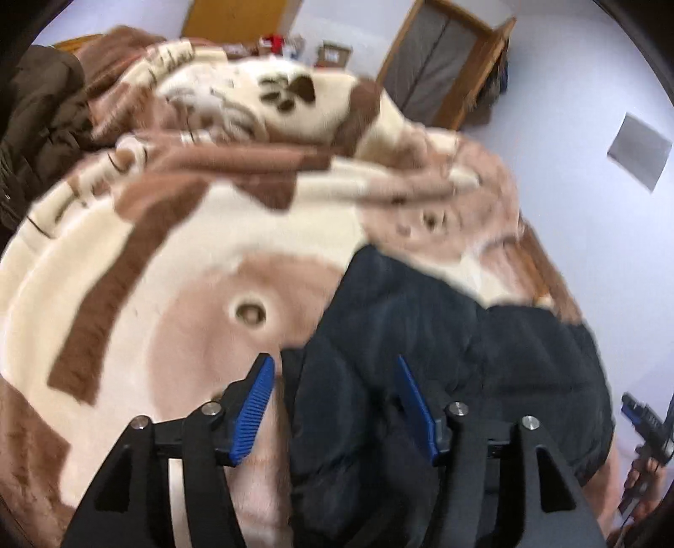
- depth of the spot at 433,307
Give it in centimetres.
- Roughly 20.0 centimetres
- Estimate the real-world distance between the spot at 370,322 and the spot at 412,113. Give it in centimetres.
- Roughly 303.5 centimetres
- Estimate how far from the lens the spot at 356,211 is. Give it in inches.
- Roughly 16.6 inches
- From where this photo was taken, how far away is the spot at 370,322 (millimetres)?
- Roughly 174 millimetres
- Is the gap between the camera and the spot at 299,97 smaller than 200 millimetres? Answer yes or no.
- No
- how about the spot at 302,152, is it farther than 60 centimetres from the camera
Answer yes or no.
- No
